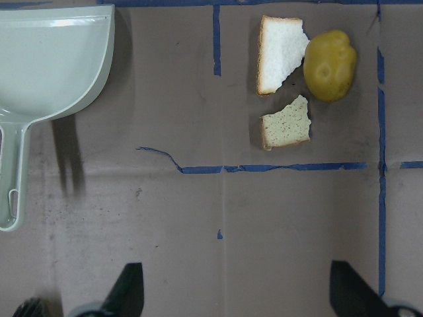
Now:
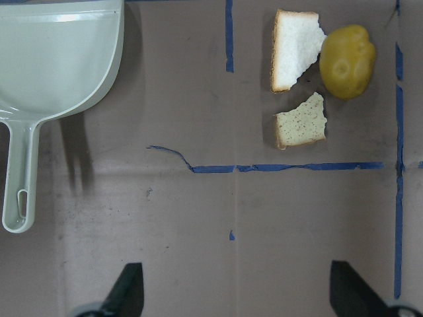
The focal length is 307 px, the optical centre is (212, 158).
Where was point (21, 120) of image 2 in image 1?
[13, 122]
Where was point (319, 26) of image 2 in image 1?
[303, 32]
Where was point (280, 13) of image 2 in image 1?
[265, 19]
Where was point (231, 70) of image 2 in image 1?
[219, 74]
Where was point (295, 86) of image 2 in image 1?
[280, 89]
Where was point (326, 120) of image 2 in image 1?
[310, 122]
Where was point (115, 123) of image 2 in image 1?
[105, 125]
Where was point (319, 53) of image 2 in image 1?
[303, 57]
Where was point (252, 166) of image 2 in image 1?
[239, 166]
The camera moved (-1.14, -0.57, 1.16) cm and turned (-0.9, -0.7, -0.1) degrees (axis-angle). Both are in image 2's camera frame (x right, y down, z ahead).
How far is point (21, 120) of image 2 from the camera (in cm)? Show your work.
Same point in image 1: (13, 122)
Lens distortion: small
Without the rotation = (13, 122) rotated by (0.9, 0.7, 0.1) degrees = (18, 117)
Shift in x = 18 - 21 = -3 px, too small to triangulate
Depth ≈ 37.7 cm
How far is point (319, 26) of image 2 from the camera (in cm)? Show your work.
Same point in image 1: (303, 32)
Lens distortion: small
Without the rotation = (303, 32) rotated by (0.9, 0.7, 0.1) degrees = (308, 26)
Shift in x = 308 - 319 = -11 px
Pixels from centre = 308 - 212 = 96 px
Depth = (focal length · move right - pixels from centre · move ahead) / shift = (307 · (-1.14) - 96 · 1.16) / (-11) = (-349.98 - 111.36) / (-11) = -461.34 / (-11) = 41.9 cm
